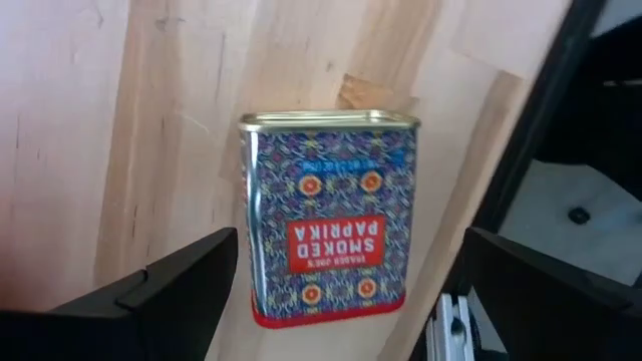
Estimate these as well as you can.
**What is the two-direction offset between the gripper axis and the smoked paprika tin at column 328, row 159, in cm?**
0.9 to the left / 2.5 up

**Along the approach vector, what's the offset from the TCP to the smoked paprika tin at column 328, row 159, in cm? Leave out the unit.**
1.2

